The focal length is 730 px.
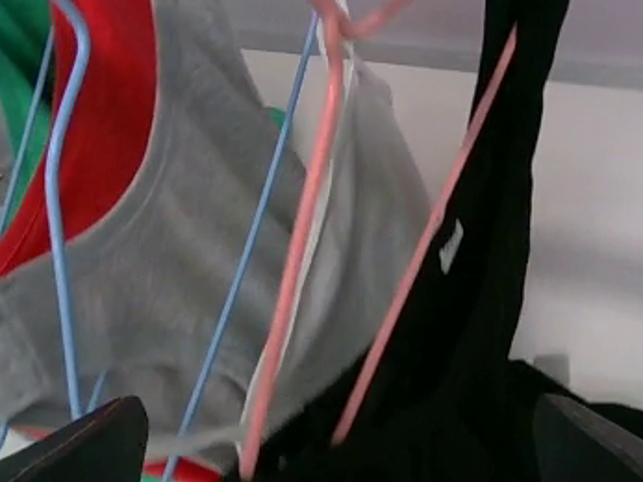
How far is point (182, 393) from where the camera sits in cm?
38.6

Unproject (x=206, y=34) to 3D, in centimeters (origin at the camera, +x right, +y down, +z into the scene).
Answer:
(-5.9, -10.5, 38.8)

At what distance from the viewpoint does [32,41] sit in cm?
45.7

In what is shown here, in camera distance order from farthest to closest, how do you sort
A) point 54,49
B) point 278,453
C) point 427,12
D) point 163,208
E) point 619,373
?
point 427,12 → point 619,373 → point 54,49 → point 163,208 → point 278,453

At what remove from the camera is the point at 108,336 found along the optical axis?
0.32 meters

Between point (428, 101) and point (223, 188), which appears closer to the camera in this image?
point (223, 188)

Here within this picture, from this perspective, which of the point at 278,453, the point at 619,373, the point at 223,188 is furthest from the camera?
the point at 619,373

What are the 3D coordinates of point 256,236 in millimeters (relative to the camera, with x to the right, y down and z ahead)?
(-36, -2, 408)

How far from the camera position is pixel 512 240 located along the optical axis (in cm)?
36.1

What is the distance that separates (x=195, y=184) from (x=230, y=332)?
83mm

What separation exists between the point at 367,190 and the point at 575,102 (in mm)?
296

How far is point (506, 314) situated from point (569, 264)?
217mm

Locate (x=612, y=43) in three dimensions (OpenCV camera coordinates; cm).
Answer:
(24.6, -16.5, 62.5)

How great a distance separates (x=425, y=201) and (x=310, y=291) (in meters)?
0.16

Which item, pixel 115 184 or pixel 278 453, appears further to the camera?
pixel 115 184

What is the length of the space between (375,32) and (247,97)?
344mm

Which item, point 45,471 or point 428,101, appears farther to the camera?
point 428,101

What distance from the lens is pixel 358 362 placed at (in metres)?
0.28

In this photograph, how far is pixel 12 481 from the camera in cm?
9.7

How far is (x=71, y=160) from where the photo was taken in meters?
0.45

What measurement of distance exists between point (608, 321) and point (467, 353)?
253 mm

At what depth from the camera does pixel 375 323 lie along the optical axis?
1.540 feet

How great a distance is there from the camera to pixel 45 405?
0.913 ft
